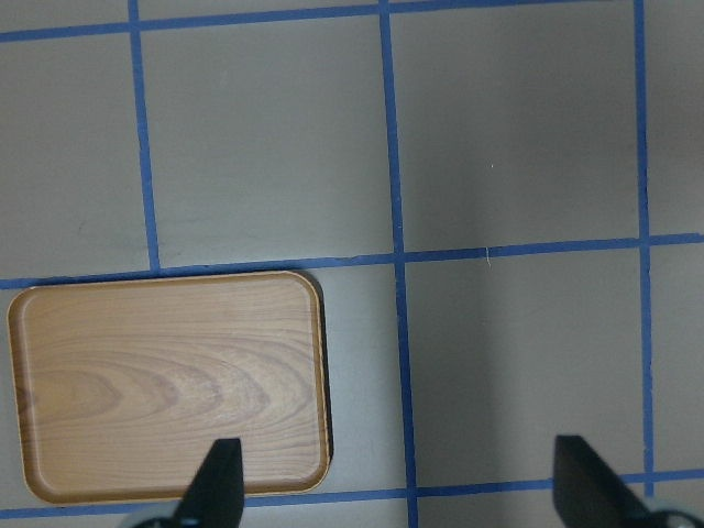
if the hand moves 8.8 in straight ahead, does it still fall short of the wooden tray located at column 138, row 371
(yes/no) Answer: Yes.
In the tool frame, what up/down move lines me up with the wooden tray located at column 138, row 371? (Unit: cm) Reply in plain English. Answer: The gripper's vertical error to the wooden tray located at column 138, row 371, expressed in its own frame, is 8.6 cm down.
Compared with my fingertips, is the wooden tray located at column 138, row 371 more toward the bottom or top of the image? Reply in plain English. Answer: The wooden tray located at column 138, row 371 is closer to the top edge than the fingertips.
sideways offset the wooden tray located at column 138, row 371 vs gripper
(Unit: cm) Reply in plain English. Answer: I need to move sideways to line up with the wooden tray located at column 138, row 371, and the move is 23.1 cm to the left.
